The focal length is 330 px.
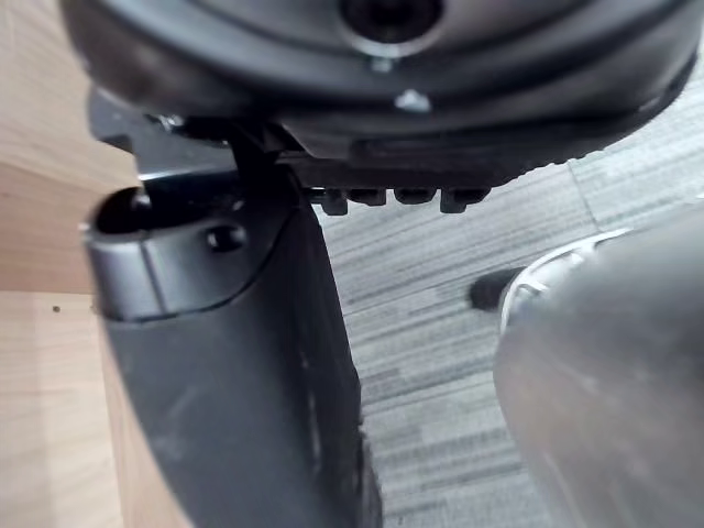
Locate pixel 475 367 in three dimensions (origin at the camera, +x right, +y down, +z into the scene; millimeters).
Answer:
(202, 171, 576)

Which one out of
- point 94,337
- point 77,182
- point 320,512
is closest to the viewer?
point 320,512

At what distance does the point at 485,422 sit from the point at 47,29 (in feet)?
2.324

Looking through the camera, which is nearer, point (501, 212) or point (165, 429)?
point (165, 429)

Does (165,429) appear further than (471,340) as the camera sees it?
No

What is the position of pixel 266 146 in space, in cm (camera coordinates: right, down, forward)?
(-1.7, -2.2, 6.0)

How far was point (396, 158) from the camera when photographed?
6.4 centimetres

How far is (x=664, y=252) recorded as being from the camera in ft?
0.477

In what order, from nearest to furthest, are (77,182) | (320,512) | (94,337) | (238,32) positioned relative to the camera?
(238,32) < (320,512) < (77,182) < (94,337)

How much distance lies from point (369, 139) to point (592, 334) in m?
0.135

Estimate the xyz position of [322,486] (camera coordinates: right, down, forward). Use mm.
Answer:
(-7, 40, 61)

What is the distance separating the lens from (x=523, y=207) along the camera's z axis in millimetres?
573

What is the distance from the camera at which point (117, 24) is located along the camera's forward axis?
39 mm

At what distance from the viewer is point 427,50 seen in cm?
4.4

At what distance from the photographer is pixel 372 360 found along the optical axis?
632mm

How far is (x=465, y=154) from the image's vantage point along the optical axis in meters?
0.062

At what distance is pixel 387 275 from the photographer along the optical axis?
0.638 metres

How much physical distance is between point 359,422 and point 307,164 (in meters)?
0.063

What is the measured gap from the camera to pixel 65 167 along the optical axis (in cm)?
34.7

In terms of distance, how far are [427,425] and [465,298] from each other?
23.6 cm

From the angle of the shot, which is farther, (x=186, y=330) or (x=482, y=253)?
(x=482, y=253)

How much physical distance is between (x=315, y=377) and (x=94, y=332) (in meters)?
0.646

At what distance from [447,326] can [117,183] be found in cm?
53.2
